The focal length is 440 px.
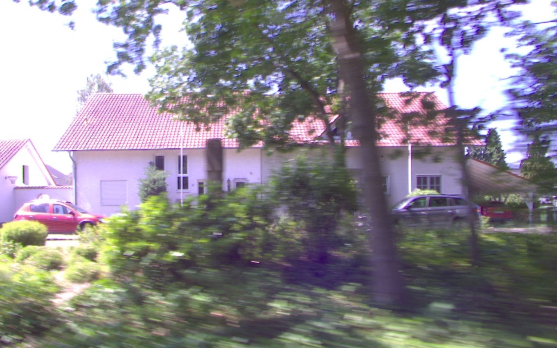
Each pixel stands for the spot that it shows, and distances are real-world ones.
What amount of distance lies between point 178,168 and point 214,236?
17686mm

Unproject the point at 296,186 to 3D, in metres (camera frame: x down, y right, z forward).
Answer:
(0.23, 0.32, 8.31)

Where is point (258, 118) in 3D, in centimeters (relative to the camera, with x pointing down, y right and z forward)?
(-198, -80, 1633)

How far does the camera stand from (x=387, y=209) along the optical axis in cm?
487

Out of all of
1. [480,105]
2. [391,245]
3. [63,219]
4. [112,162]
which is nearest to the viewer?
[391,245]

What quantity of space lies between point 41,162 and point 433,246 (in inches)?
917

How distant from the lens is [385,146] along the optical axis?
4977 mm

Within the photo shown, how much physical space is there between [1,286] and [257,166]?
1869cm

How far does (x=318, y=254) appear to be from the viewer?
810 centimetres

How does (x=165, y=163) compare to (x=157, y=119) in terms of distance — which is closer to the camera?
(x=165, y=163)

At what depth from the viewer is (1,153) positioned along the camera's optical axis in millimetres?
21696

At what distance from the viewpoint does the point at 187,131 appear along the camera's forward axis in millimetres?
24547

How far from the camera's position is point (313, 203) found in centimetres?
844

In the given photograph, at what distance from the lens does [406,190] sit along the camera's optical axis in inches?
966

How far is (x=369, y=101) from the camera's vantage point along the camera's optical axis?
196 inches

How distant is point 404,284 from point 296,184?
374cm

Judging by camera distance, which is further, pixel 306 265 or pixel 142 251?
pixel 306 265

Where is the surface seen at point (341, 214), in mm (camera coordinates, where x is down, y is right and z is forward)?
(689, 1081, 7819)

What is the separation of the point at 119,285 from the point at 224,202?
2.27 metres

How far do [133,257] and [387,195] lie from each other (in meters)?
3.76

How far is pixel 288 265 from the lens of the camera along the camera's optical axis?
26.7ft

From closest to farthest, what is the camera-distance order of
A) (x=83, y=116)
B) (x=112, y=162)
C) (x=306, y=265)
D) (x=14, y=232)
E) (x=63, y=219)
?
(x=306, y=265)
(x=14, y=232)
(x=63, y=219)
(x=112, y=162)
(x=83, y=116)

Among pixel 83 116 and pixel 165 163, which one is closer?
pixel 165 163
